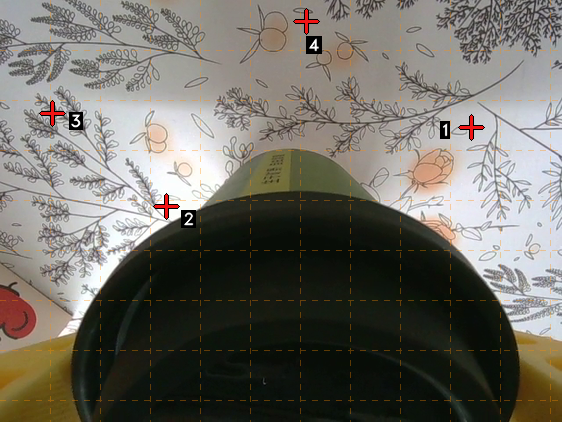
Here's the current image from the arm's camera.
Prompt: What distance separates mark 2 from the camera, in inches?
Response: 6.7 inches

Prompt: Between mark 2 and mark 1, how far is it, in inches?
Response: 5.9 inches

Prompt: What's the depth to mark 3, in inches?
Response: 6.1 inches

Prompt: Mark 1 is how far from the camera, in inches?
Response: 6.1 inches

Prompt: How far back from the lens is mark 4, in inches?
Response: 5.5 inches

